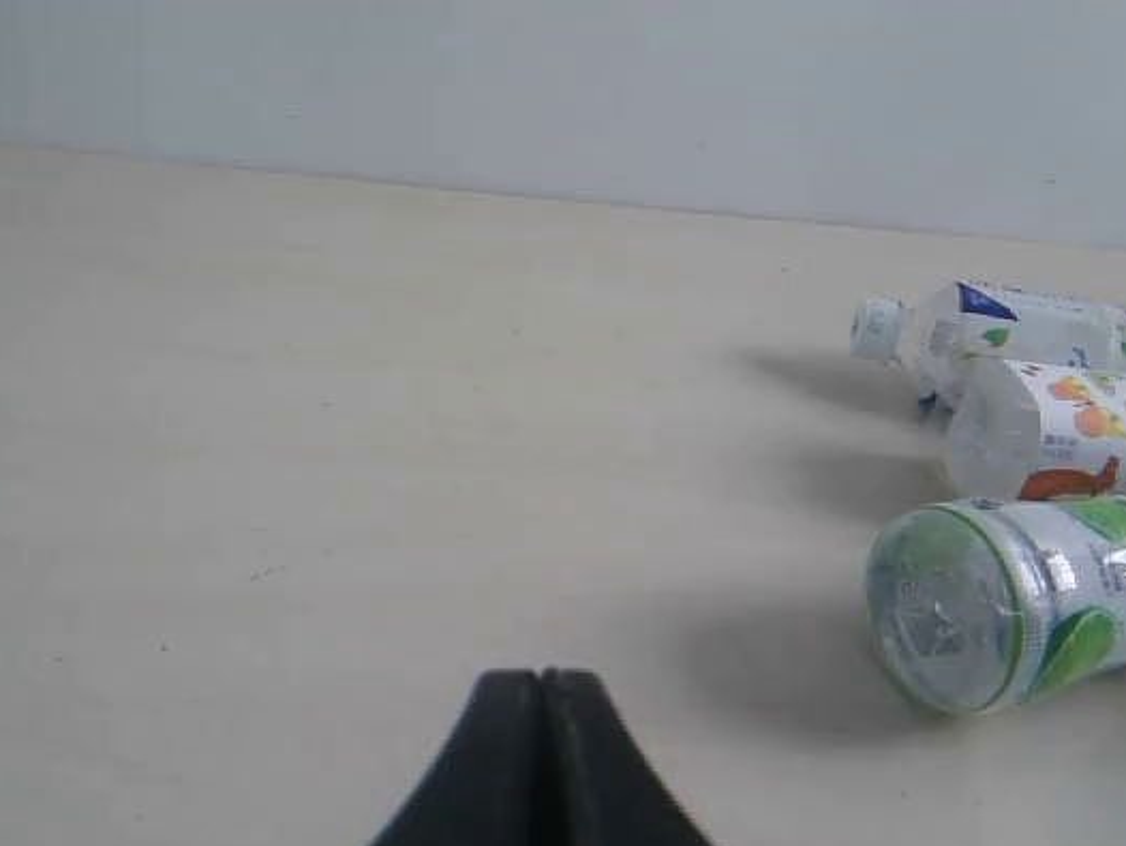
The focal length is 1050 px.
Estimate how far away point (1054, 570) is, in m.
0.321
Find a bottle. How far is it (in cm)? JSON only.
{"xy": [1000, 605], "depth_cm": 31.5}
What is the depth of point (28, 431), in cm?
42.3
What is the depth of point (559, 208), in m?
0.671
